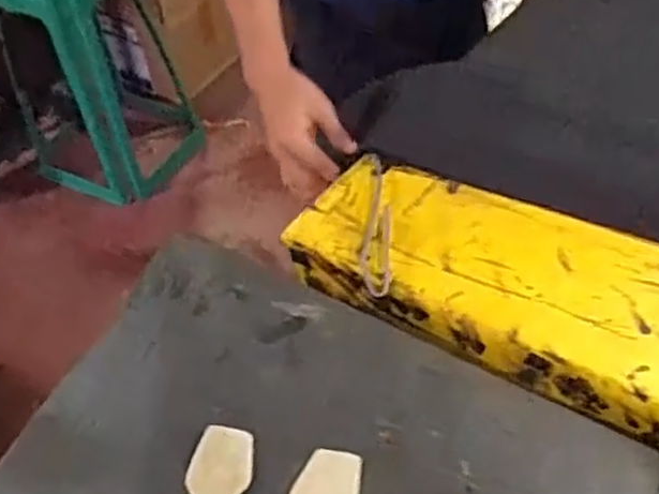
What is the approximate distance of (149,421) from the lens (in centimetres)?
48.9

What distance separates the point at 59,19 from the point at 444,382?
1.472m

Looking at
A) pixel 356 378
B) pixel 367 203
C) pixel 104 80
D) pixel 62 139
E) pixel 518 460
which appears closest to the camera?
pixel 518 460

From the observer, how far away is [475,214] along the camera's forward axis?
2.128 ft

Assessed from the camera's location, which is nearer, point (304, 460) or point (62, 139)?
point (304, 460)

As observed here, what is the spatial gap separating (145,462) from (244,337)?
110 mm

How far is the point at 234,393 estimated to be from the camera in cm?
49.7

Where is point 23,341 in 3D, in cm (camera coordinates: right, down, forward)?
(-70.0, 22.0, 178.4)

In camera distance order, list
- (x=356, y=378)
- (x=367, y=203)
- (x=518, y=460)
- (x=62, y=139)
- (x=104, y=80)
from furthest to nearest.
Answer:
(x=62, y=139) > (x=104, y=80) > (x=367, y=203) > (x=356, y=378) > (x=518, y=460)

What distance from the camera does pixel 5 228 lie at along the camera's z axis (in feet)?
6.351

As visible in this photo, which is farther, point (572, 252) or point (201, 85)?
point (201, 85)

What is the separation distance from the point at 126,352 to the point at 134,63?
1.946 meters

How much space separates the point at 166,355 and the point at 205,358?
0.030 meters

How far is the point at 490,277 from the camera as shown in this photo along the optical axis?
59.1 cm

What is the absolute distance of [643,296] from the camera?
1.852 ft

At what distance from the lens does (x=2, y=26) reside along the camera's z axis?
1.881 meters

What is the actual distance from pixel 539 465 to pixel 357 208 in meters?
0.295

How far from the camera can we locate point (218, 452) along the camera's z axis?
459 millimetres

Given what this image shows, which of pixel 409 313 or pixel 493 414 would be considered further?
pixel 409 313

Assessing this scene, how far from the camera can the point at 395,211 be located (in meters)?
0.650

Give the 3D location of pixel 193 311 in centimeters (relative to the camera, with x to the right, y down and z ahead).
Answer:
(-9.8, 4.8, 55.6)

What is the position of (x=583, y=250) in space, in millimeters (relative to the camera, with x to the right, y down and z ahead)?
(211, 3, 611)

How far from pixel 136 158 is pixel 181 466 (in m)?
1.639
